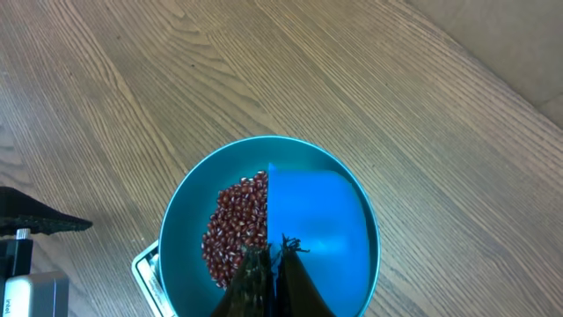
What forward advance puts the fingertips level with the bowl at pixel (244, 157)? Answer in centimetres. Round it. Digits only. 16
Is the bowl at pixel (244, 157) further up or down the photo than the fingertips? up
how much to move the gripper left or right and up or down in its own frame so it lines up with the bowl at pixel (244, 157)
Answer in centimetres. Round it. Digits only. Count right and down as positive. (-3, 4)
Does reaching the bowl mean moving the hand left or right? left
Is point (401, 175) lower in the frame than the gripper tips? no
